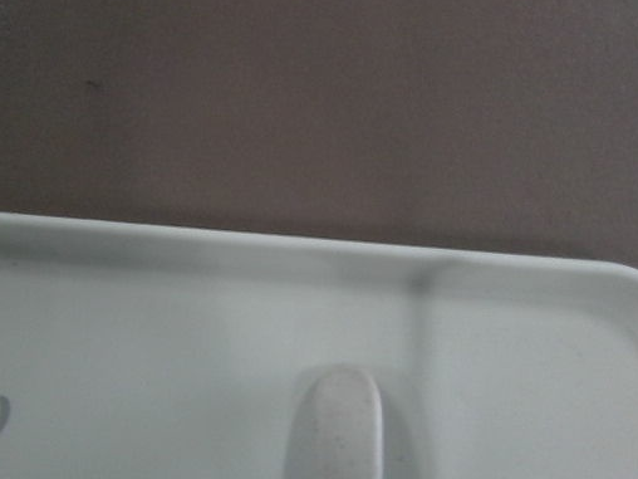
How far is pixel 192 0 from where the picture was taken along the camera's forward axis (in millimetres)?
173

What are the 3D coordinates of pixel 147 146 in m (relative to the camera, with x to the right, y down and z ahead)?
(-0.049, -0.027, 0.167)

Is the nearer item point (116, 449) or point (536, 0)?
point (116, 449)

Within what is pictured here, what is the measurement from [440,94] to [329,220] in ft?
0.158

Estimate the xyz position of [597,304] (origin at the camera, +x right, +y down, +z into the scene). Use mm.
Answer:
(74, 17, 158)

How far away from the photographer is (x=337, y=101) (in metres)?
0.170

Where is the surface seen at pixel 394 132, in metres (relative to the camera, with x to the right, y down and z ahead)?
(0.022, -0.030, 0.169)

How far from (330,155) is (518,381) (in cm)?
8.0

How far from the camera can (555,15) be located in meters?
0.175

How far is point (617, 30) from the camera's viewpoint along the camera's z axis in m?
0.175

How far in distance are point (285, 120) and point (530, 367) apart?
0.096 meters

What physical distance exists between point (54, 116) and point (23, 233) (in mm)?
37

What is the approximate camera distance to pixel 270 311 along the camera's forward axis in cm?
16.0

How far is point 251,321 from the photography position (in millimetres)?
159

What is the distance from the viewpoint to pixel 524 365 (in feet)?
0.521

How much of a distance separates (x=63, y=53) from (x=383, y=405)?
0.447ft

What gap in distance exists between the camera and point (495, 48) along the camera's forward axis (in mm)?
173

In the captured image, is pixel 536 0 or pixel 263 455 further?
pixel 536 0

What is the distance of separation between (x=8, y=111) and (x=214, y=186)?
0.065m

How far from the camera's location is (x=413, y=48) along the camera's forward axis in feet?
0.566
